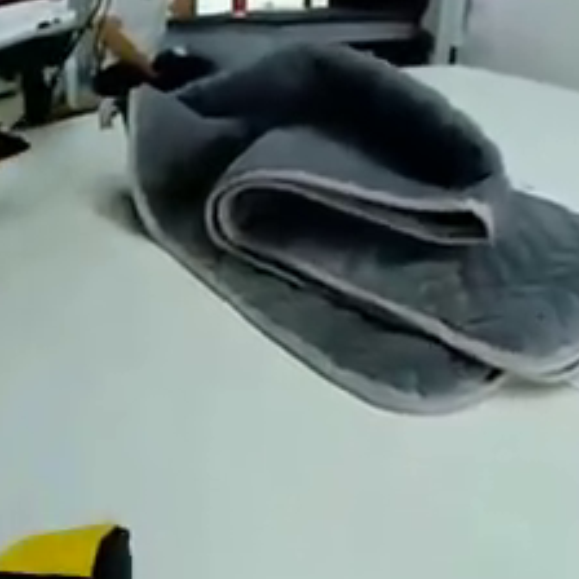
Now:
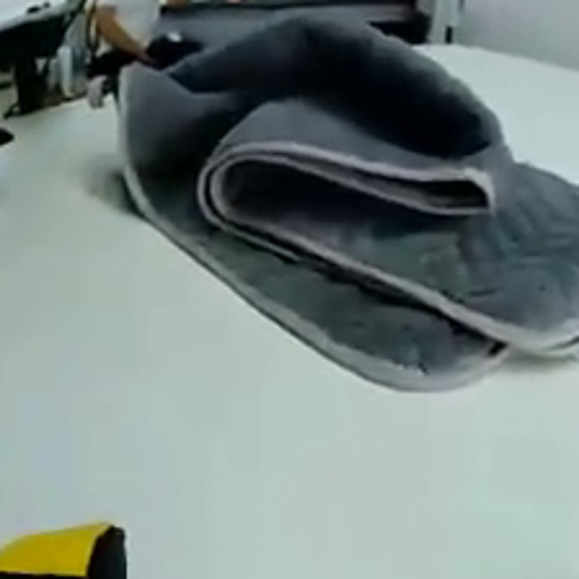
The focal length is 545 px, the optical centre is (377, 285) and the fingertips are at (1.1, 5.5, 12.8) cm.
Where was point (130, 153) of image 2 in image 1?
[139, 175]
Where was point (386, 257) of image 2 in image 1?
[387, 284]
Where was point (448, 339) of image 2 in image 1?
[446, 365]
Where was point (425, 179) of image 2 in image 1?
[426, 209]
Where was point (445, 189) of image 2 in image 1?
[447, 219]
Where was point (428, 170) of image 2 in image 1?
[430, 199]
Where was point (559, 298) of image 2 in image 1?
[556, 326]
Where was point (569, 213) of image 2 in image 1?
[568, 241]
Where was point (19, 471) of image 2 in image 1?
[29, 481]
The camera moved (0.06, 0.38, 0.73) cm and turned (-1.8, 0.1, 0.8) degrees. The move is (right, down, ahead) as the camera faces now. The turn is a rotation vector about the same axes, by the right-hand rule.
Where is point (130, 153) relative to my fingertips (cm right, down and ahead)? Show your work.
In image 1: (139, 175)
Lens distortion: too large to triangulate
Estimated depth: about 29.2 cm
Right of the camera: about -14.6 cm
Down from the camera: about -7.8 cm
From the fingertips = (right, down, depth) - fingertips = (-14.6, -7.8, 29.2) - (1.1, 5.5, 12.8) = (-15.7, -13.3, 16.4) cm
Between the fingers? no
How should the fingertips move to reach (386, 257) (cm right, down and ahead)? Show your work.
In image 1: (387, 284)
Lens distortion: small
With the camera's turn undone = (387, 284) rotated by (1.8, -0.1, -0.8) degrees = (386, 267)
Shift in y = 267 - 257 = 10 px
Pixels from centre = 267 - 285 = -18 px
Depth = (focal length * move down - pixels from centre * move ahead) / shift = (545 * 0.38 - (-18) * 0.73) / 10 = (207.1 - (-13.14)) / 10 = 220.24 / 10 = 22.0 cm
Right of the camera = (x - centre x) * depth / focal length = (386 - 377) * 22.0 / 545 = 0.4 cm
Down from the camera = (y - centre y) * depth / focal length = (257 - 285) * 22.0 / 545 = -1.1 cm
From the fingertips = (right, down, depth) - fingertips = (0.4, -1.1, 22.0) - (1.1, 5.5, 12.8) = (-0.7, -6.6, 9.2) cm
Between the fingers? no
